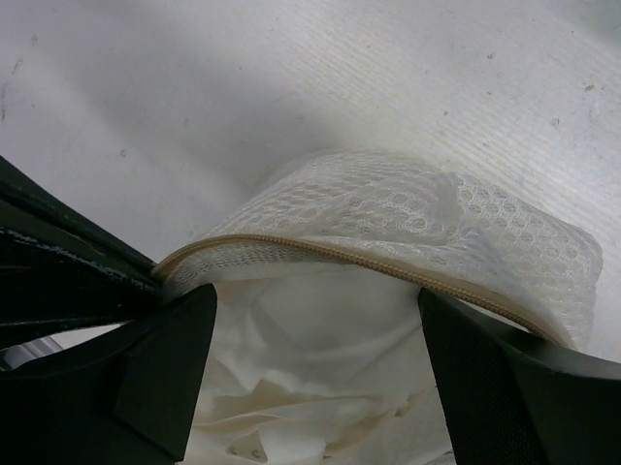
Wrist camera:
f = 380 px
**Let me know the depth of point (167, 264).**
0.117 m

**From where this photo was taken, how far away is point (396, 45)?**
0.183 m

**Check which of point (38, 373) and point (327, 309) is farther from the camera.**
point (327, 309)

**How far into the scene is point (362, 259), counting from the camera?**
0.113 m

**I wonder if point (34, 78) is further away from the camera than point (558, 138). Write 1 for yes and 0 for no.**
1

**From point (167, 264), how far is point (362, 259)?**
0.060 m

